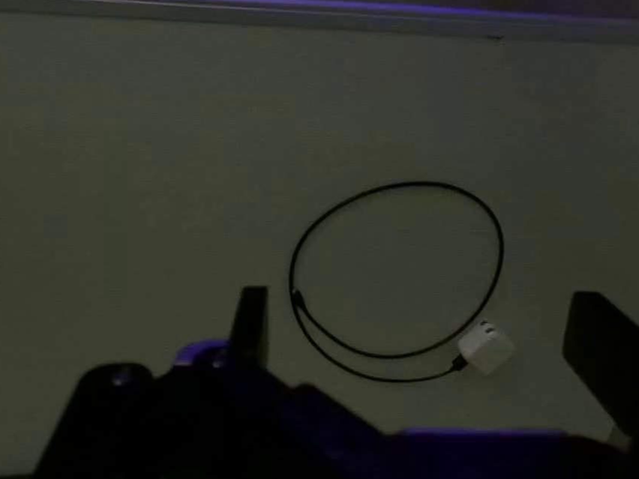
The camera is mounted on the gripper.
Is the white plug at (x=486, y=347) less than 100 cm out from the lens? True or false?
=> true
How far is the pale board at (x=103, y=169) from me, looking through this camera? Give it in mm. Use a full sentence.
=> The estimated depth of the pale board at (x=103, y=169) from the camera is 448 mm.
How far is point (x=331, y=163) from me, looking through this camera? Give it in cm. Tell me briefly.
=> The distance from the camera to point (x=331, y=163) is 47.9 cm.
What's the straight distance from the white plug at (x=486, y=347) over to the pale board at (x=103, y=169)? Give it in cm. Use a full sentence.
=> The pale board at (x=103, y=169) lies at a distance from the white plug at (x=486, y=347) of about 41.1 cm.
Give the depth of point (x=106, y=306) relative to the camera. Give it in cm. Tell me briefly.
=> The depth of point (x=106, y=306) is 50.7 cm.
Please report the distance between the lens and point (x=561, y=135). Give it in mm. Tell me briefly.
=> The camera is separated from point (x=561, y=135) by 506 mm.
